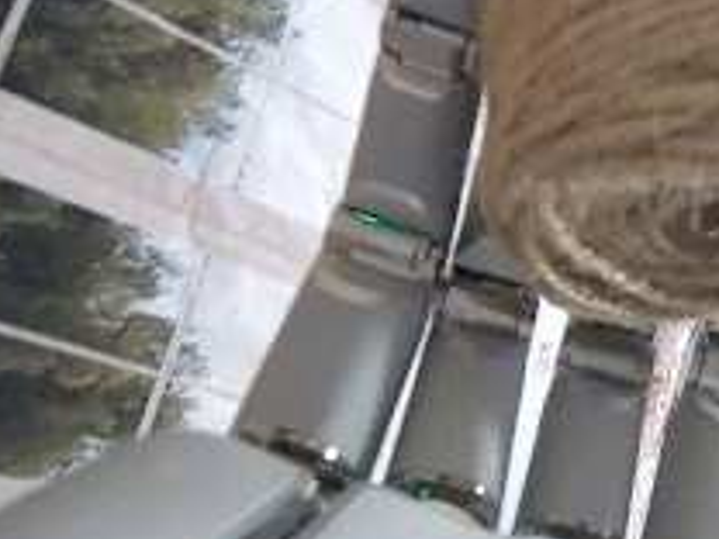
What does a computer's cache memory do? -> It stores frequently used data so the processor can reach it quickly.
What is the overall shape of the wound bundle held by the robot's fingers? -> It is rounded, roughly like a cylinder.
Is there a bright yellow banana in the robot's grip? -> No, there isn't
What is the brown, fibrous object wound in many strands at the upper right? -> A roll of twine
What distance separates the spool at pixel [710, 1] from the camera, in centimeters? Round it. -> The camera is 7 centimeters from the spool at pixel [710, 1].
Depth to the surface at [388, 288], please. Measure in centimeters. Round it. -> Estimated at 11 centimeters.
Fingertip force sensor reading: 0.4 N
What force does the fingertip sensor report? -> 0.4 N
